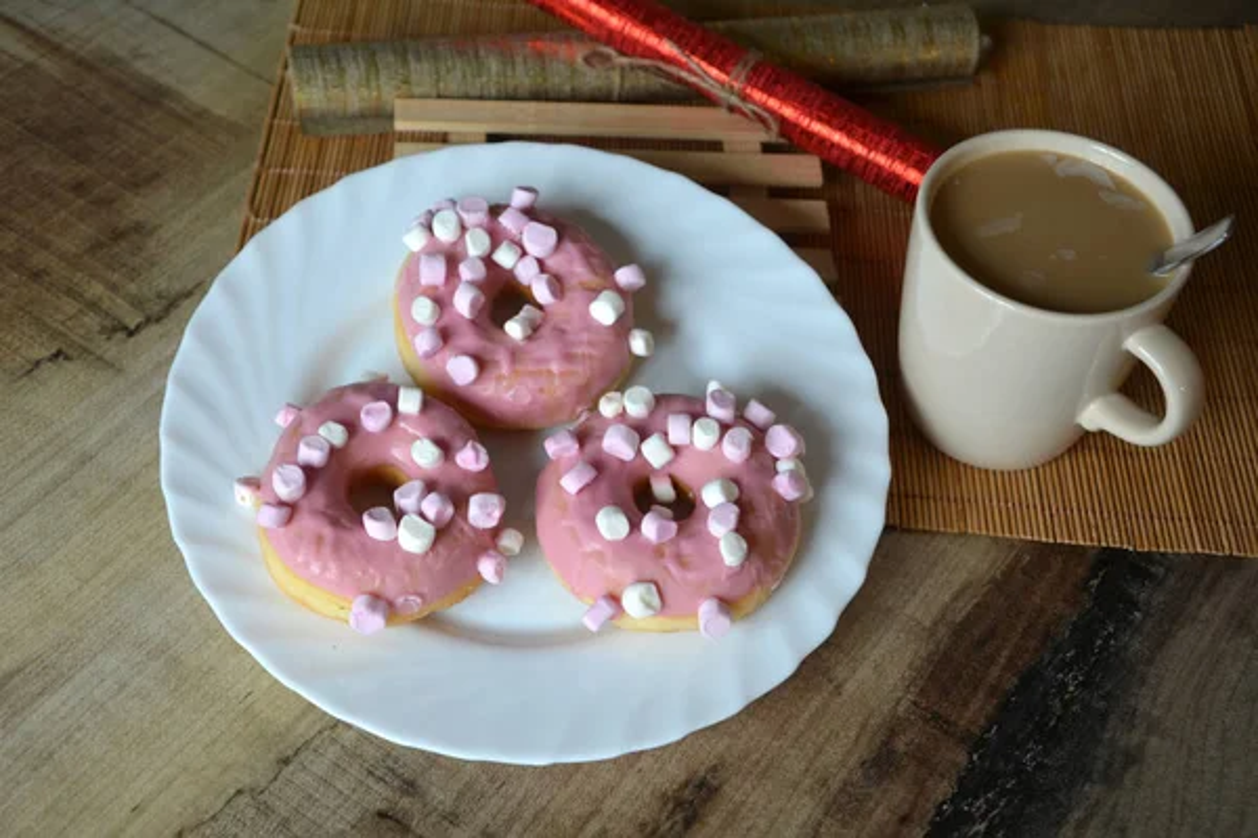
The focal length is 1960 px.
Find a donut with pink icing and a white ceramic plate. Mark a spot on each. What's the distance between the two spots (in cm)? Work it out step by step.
Donut with pink icing: at (671, 510), depth ≈ 64.7 cm
White ceramic plate: at (521, 621), depth ≈ 62.9 cm
Gap across the image ≈ 6.0 cm
Depth gap = 64.7 − 62.9 = 1.8 cm
Straight-line distance = √(gap across the image² + depth gap²) = √(6.0² + 1.8²) = 6.3 cm
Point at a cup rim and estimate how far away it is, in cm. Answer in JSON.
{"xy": [1076, 149], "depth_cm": 64.2}
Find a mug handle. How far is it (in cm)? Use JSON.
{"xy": [1173, 388], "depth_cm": 61.0}
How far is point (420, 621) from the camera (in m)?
0.62
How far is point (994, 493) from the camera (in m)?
0.68
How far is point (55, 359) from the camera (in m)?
0.69
